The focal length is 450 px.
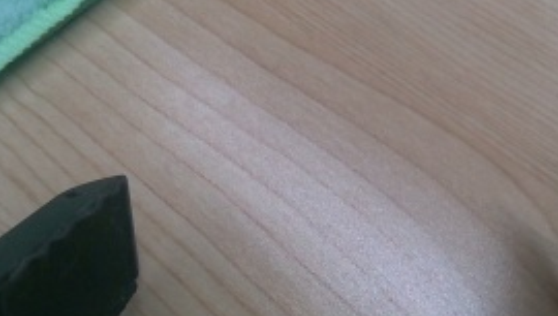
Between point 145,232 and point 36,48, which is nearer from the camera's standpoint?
point 145,232

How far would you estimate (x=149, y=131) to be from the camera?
0.120m

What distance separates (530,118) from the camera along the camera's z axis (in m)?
0.115

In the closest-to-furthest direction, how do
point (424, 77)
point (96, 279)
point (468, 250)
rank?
point (96, 279) → point (468, 250) → point (424, 77)

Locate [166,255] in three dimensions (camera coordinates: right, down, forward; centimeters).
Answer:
(-2.6, 2.3, 10.6)

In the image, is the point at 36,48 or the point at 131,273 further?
the point at 36,48

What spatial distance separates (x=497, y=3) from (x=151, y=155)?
0.111 meters

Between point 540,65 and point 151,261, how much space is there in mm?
116

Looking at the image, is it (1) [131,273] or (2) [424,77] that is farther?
(2) [424,77]

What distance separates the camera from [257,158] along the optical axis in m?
0.115

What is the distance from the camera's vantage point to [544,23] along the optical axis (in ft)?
0.420

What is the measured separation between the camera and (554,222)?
0.337 feet

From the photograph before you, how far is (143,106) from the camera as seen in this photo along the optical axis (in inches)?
4.87

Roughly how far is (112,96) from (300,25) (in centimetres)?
5.7

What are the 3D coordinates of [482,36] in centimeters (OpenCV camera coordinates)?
(6.0, -3.6, 12.7)

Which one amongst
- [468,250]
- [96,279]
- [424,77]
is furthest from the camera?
[424,77]

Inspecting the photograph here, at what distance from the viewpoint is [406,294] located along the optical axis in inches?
3.88

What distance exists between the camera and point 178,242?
10.7cm

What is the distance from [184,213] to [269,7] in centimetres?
6.8

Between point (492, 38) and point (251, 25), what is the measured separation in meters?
0.071

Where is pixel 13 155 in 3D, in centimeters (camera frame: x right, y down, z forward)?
(-6.8, 0.0, 12.0)

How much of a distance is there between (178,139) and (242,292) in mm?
43

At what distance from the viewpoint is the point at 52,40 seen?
0.136 meters
